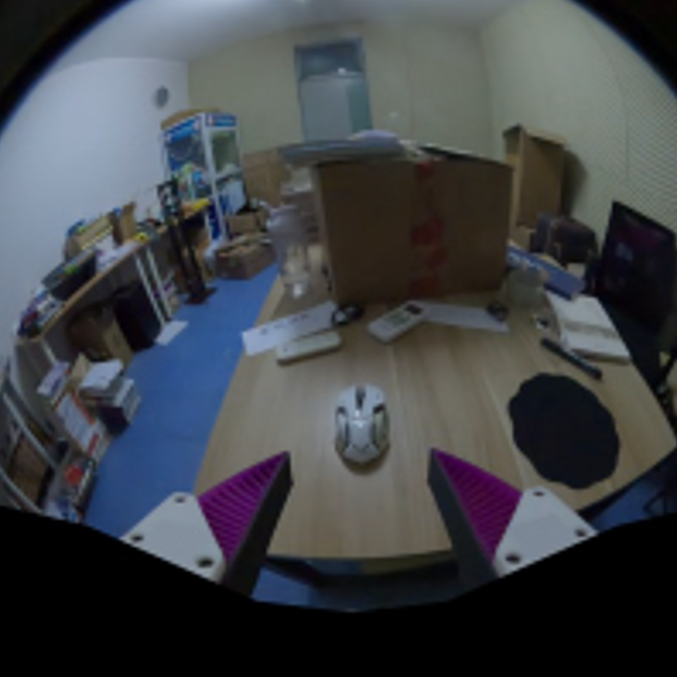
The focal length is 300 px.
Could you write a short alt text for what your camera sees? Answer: A fisheye view of a cluttered workroom, with a gripper's two jaws reaching over a wooden desk.
Which of the floor at column 182, row 377 or the spot at pixel column 309, row 494 is the shorter distance from the camera? Answer: spot at pixel column 309, row 494
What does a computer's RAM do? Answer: RAM temporarily holds the data and programs a computer is using so that it can reach them quickly.
What is the distance between the camera and the spot at pixel column 569, row 261? (in inches) A rough figure will do. Digits only. Answer: 58
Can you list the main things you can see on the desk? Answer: On the desk I can see a computer mouse, a big cardboard box, a dark mat with a wavy edge, a pen-like black object, some papers, a white remote-like device and a monitor at the right.
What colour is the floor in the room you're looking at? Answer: The floor is blue.
Which object lies further away from the lens, the light grey mouse at column 364, row 422 or the rounded wooden worktop at column 449, row 398? Answer: rounded wooden worktop
